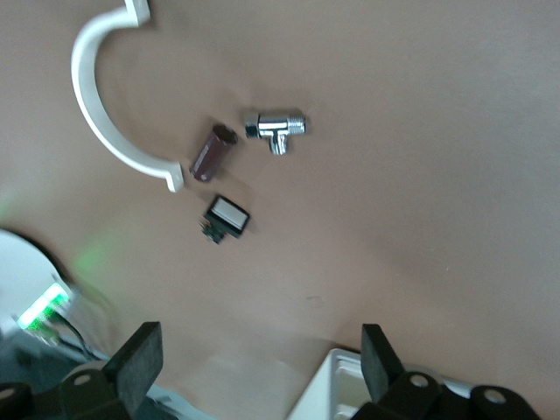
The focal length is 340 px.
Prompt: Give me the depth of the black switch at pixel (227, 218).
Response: Roughly 39.9 centimetres from the viewpoint.

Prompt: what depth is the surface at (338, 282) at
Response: 46.3 centimetres or so.

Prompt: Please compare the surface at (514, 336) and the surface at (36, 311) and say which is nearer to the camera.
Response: I'd say the surface at (514, 336).

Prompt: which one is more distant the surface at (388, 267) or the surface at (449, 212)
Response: The surface at (388, 267), I'd say.

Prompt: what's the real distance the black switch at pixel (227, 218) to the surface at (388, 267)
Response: That's roughly 21.1 centimetres.

